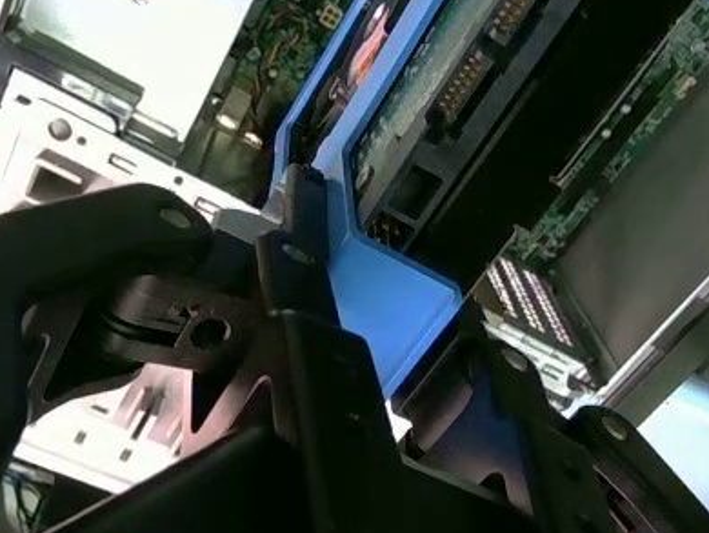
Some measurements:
### quick check: point 302,313 or point 13,59 closer to cam? Format: JSON
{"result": "point 302,313"}

### What's the depth of point 320,359 in this frame (centimetres)? Format: JSON
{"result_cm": 9.0}

### Along the viewing direction, how far away is point 699,304 (centimetres)? Format: JSON
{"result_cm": 33.5}

### What is the direct line distance between point 320,359 and point 13,59 (centimetres)? Format: JSON
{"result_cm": 23.5}

### What's the range from the camera to point 706,6 (centimetres)? Format: JSON
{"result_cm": 41.8}

### Roughly how far is point 15,286 from point 428,80 in the actual scene (centimetres)? Format: JSON
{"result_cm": 9.1}

### How far is point 15,286 from me, looking through this camera (centimetres)? Format: JSON
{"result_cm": 8.0}

